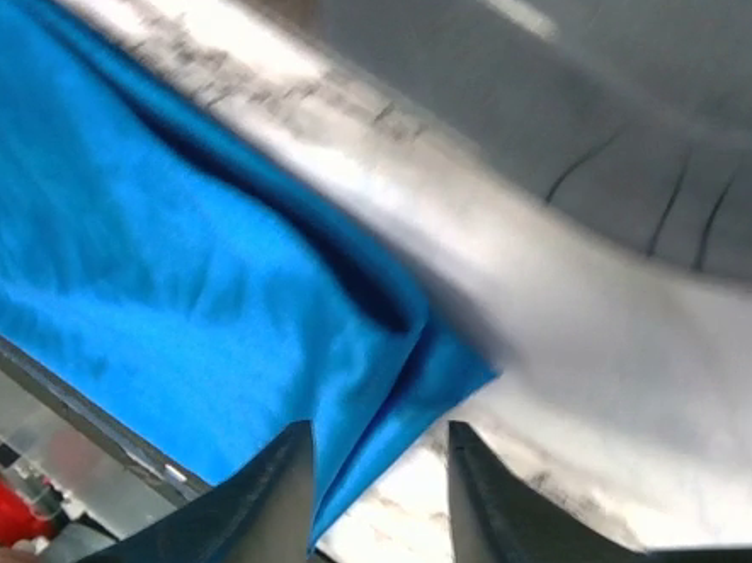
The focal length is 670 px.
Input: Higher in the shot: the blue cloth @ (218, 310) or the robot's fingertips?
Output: the blue cloth @ (218, 310)
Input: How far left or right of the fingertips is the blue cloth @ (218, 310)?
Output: left: 51 millimetres
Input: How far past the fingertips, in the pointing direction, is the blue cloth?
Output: 60 millimetres
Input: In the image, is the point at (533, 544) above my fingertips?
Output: no
